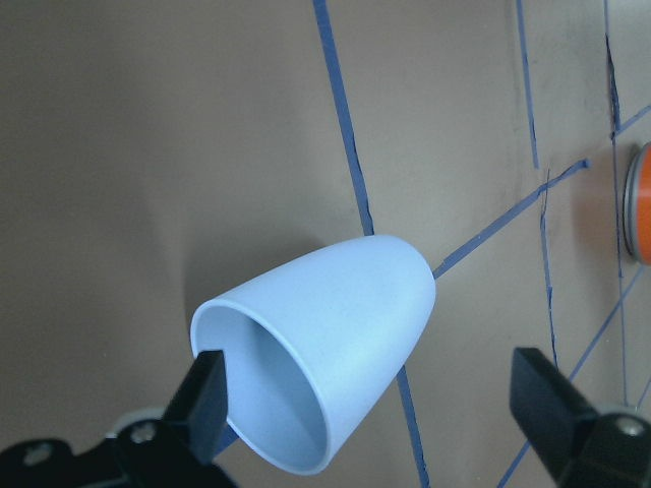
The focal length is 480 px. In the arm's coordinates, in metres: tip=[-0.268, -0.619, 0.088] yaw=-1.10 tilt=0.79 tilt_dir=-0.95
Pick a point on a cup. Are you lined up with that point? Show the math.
Cup: at (315, 336)
Spot straight below the gripper: (334, 346)
Gap right in the image: about -0.005 m
Gap up in the image: about 0.005 m
Image right, in the arm's axes = (cos(yaw), sin(yaw)) = (cos(-1.10), sin(-1.10)) = (0.454, -0.891)
Image up, in the arm's axes = (-sin(yaw), cos(yaw)) = (0.891, 0.454)
Move = gap right * image right + gap up * image up = -0.005 * (0.454, -0.891) + 0.005 * (0.891, 0.454) = (0.002, 0.007) m
Goal = tip + move = (-0.268, -0.619) + (0.002, 0.007) = (-0.266, -0.612) m
Distance to move = sqrt(0.002^2 + 0.007^2) = 0.007 m
Lined up (within 0.02 m)? 0.007 < 0.02, so yes
